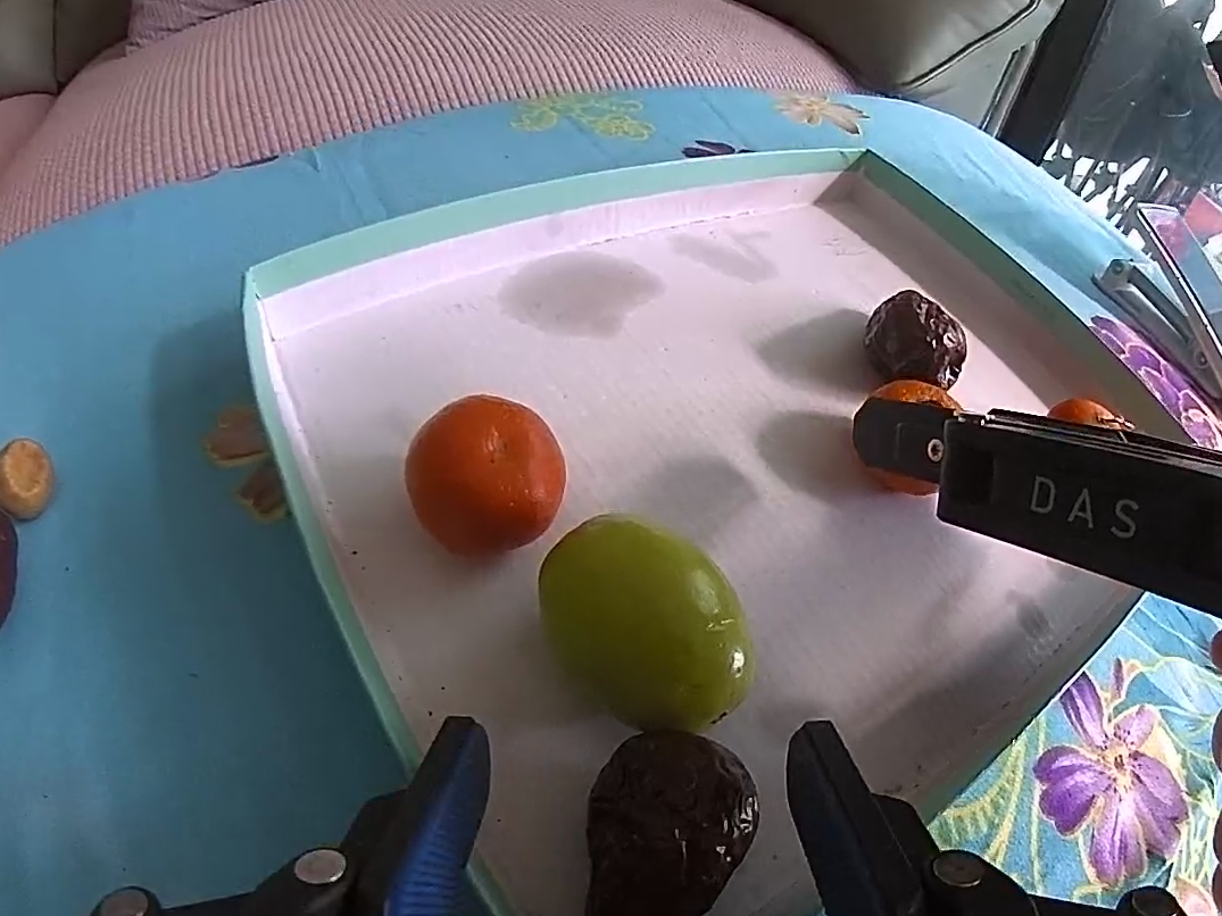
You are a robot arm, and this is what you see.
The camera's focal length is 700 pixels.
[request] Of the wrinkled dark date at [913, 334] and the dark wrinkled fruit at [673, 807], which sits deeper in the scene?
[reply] wrinkled dark date
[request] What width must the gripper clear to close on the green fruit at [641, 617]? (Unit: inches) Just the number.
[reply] 1.9
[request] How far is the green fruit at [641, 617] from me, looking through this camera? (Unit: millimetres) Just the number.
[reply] 133
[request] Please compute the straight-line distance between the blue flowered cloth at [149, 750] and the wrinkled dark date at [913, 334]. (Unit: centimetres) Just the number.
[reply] 25.2
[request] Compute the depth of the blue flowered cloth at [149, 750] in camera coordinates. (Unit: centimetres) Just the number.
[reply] 13.4
